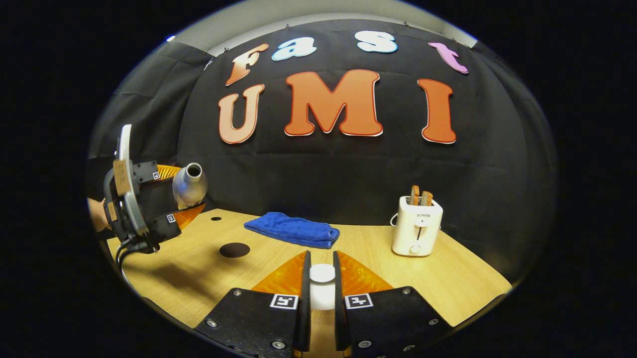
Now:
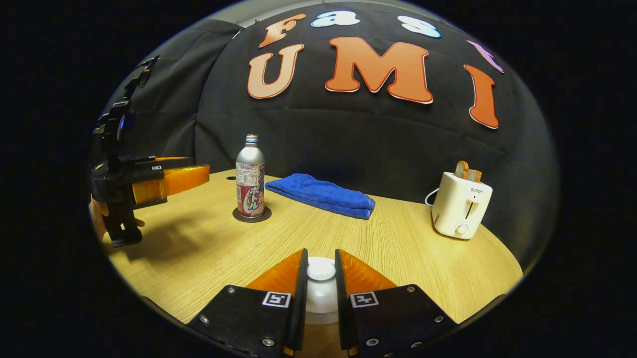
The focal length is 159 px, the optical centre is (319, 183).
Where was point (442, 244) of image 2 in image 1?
[399, 263]
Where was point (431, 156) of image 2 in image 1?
[388, 183]
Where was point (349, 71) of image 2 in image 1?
[304, 113]
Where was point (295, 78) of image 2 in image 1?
[259, 122]
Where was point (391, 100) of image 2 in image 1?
[343, 138]
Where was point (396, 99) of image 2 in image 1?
[348, 136]
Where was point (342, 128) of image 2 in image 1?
[303, 169]
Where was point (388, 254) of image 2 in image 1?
hidden
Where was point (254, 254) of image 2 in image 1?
[238, 281]
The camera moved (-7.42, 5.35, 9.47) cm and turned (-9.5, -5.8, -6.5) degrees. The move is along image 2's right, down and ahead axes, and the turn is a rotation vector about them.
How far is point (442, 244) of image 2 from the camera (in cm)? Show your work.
Same point in image 1: (399, 263)
Lens distortion: too large to triangulate
Depth ≈ 27.9 cm
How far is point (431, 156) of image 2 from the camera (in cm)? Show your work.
Same point in image 1: (388, 183)
Lens distortion: too large to triangulate
Depth ≈ 47.8 cm
